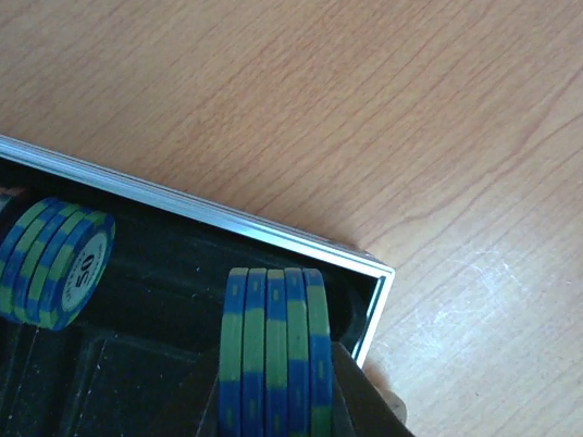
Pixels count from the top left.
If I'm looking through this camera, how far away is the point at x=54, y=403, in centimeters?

Approx. 14.9 centimeters.

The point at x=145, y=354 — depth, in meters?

Approx. 0.150 meters.

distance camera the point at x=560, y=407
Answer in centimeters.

Approx. 20.1 centimeters.

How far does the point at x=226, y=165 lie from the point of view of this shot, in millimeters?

Approx. 162 millimeters.

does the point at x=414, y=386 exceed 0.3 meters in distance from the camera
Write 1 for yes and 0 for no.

0

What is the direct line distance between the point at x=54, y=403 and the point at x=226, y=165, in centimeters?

Approx. 10.7 centimeters.

